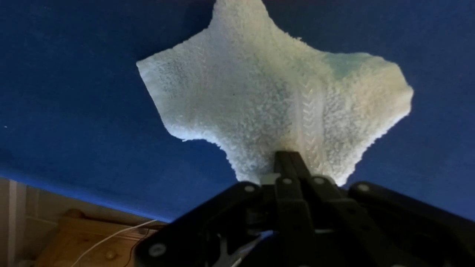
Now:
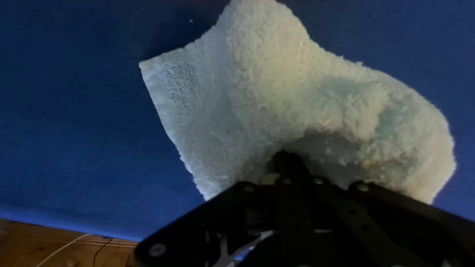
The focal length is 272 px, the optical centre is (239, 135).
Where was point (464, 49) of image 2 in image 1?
[458, 49]
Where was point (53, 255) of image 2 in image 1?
[96, 246]
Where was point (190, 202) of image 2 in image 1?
[204, 187]
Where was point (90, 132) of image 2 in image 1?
[123, 125]
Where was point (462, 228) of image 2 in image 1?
on the gripper
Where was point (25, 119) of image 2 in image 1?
[75, 114]
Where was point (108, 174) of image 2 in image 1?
[137, 160]
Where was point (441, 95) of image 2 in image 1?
[437, 92]
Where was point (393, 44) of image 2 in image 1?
[384, 47]
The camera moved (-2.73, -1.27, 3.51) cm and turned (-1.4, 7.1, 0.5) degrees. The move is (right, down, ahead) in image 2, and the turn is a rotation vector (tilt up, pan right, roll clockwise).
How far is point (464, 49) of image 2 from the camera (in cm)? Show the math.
In image 1: (458, 49)
Lens distortion: small
Corrected for the turn = (458, 49) rotated by (1.4, -7.1, -0.5) degrees = (408, 48)
Shift in x = 408 - 464 = -56 px
Pixels from centre = 408 - 239 = 169 px
Depth = (focal length * move right - pixels from centre * move ahead) / shift = (272 * (-2.73) - 169 * 3.51) / (-56) = (-742.56 - 593.19) / (-56) = -1335.75 / (-56) = 23.9 cm
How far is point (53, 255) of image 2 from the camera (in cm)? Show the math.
In image 1: (96, 246)
Lens distortion: small
Corrected for the turn = (96, 246) rotated by (1.4, -7.1, -0.5) degrees = (53, 248)
Shift in y = 248 - 255 = -7 px, too small to triangulate
Depth ≈ 109.1 cm
